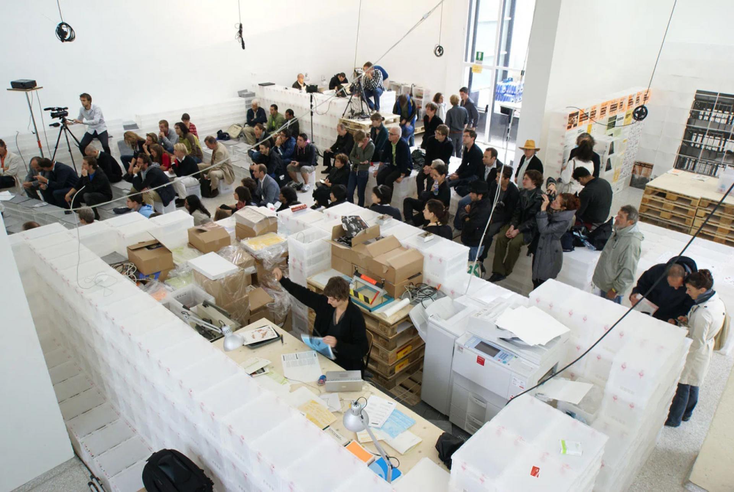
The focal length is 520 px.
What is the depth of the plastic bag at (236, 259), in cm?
479.3
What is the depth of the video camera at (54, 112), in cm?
782.4
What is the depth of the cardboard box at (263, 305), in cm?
451.2
